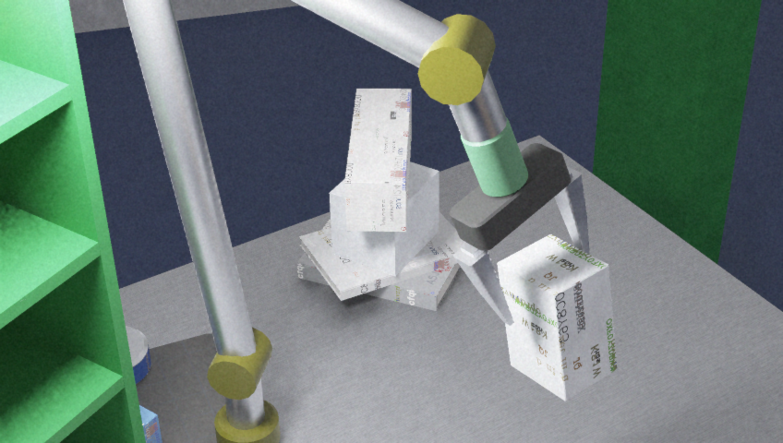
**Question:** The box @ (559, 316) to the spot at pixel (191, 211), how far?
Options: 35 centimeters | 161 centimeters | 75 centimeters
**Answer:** 35 centimeters

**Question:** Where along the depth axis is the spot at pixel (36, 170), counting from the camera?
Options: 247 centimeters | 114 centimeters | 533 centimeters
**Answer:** 114 centimeters

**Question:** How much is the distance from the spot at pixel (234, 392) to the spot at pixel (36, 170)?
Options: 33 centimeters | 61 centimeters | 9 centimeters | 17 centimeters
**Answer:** 33 centimeters

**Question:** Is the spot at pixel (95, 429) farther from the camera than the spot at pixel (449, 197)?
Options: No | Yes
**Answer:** No

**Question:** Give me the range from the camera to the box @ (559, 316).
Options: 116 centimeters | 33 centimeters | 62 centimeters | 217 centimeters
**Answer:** 116 centimeters

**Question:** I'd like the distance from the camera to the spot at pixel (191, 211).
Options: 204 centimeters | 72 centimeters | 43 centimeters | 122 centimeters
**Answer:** 122 centimeters

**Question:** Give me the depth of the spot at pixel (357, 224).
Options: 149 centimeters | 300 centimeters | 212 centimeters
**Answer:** 149 centimeters

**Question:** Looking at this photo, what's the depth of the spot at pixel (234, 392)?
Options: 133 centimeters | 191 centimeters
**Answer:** 133 centimeters

